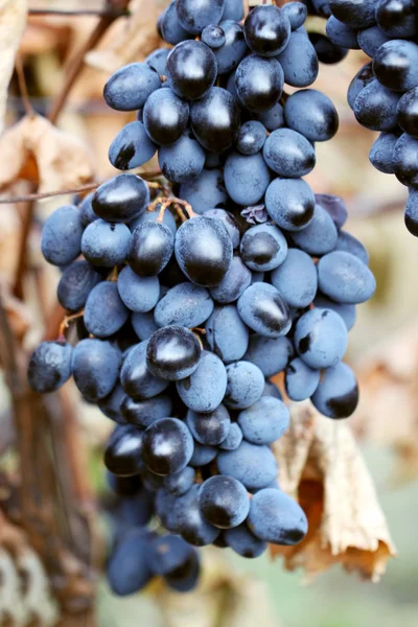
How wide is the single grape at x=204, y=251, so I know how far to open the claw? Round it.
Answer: Best guess: 2 cm.
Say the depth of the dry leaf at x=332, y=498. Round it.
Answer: Its depth is about 41 cm.
